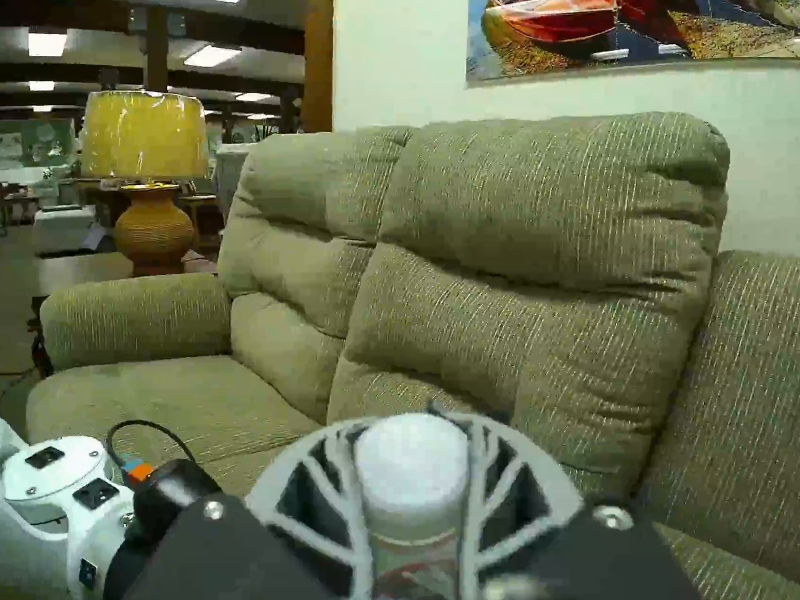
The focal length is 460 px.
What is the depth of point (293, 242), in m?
1.189
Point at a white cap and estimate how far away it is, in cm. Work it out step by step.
Position in the image: (410, 459)
Endpoints: (410, 414), (413, 544)
Apparent size = √((413 - 410)² + (544 - 414)²) = 130 px
Physical size ≈ 2.8 cm
Depth = focal length · physical size / apparent size = 460 · 2.8 / 130 = 9.9 cm
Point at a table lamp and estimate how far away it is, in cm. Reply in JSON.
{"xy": [139, 135], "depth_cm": 133.7}
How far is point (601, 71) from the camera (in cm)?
94.5
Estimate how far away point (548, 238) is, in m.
0.621
